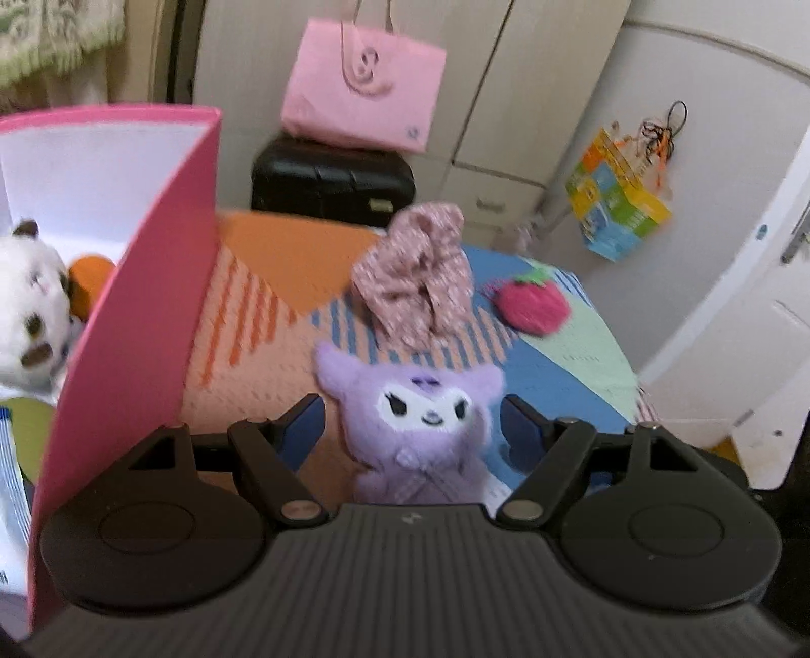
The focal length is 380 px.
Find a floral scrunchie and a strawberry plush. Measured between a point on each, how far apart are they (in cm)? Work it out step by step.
Floral scrunchie: at (418, 286), depth ≈ 25.3 cm
Strawberry plush: at (531, 304), depth ≈ 27.6 cm
Offset in the image plane ≈ 8.7 cm
Depth offset = 27.6 - 25.3 = 2.3 cm
Total distance = sqrt(offset in the image plane^2 + depth offset^2) = sqrt(8.7^2 + 2.3^2) = 9.0 cm
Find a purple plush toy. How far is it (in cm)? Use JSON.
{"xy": [422, 430], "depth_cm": 16.2}
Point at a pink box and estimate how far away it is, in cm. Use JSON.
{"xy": [131, 314], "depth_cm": 9.4}
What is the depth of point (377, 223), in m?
0.800
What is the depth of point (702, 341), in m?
0.655
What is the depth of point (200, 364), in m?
0.188
